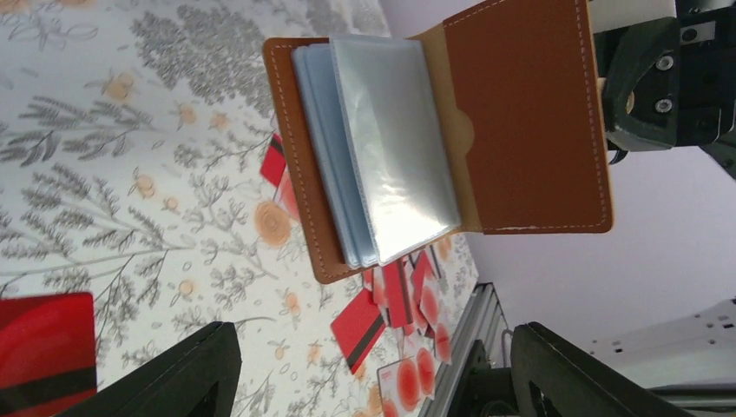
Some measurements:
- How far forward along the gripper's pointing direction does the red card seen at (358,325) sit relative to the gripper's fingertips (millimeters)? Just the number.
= 219
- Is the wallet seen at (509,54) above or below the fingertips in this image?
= above
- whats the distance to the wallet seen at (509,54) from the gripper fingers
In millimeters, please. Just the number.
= 125
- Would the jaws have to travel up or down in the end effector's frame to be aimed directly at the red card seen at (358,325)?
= down
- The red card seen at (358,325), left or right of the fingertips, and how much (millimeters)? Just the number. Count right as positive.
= -16
